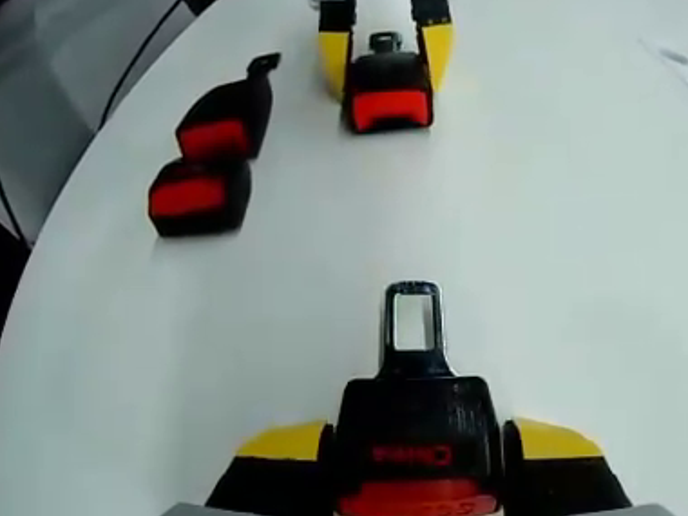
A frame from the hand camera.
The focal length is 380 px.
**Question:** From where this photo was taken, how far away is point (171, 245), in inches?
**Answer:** 7.8 in.

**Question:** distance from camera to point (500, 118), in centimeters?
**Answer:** 22.6 cm.

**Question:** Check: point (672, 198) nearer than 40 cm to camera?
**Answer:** Yes.

